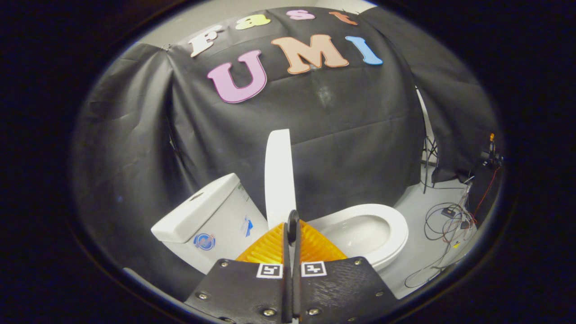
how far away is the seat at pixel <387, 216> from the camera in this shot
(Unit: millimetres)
Roughly 383 mm.

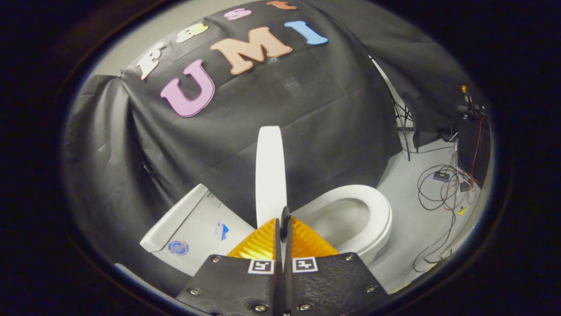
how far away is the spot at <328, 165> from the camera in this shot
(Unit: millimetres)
Roughly 747 mm.

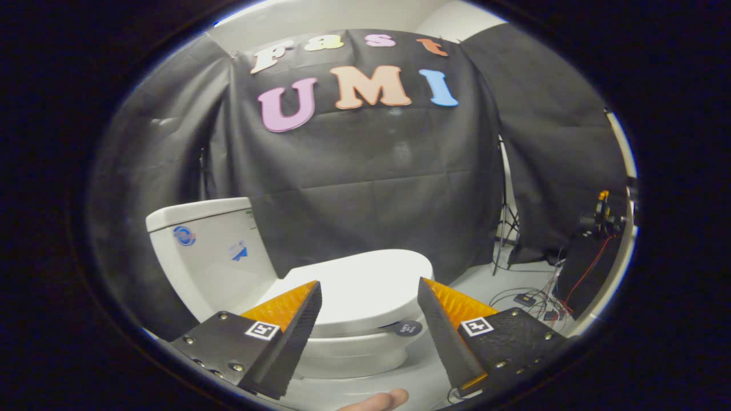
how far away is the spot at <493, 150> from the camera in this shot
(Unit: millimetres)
Roughly 790 mm.

